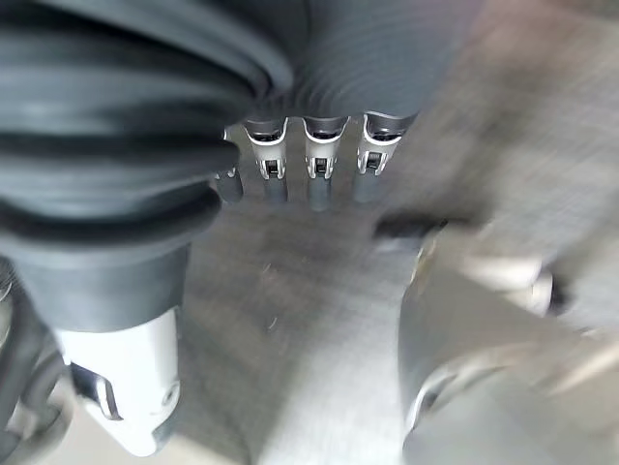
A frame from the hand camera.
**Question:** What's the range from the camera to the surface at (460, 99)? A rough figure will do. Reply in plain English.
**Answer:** It's 50 centimeters away.

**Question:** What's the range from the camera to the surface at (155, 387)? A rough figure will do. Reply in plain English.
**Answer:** It's 8 centimeters away.

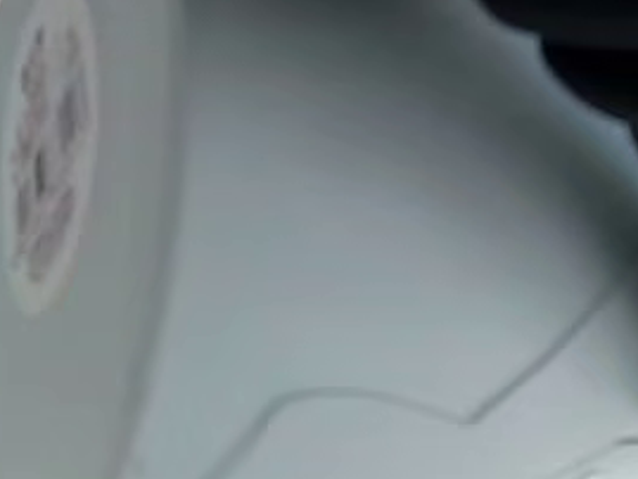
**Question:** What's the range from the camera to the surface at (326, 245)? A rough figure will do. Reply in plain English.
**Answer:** It's 7 centimeters away.

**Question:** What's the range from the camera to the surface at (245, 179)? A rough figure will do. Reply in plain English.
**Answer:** It's 6 centimeters away.

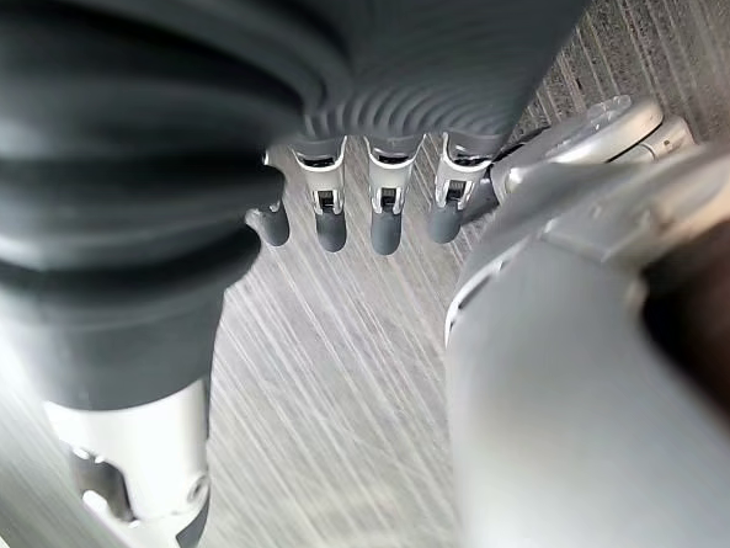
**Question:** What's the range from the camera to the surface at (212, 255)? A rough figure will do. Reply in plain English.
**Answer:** It's 6 centimeters away.

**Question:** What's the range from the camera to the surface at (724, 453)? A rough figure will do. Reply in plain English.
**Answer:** It's 7 centimeters away.

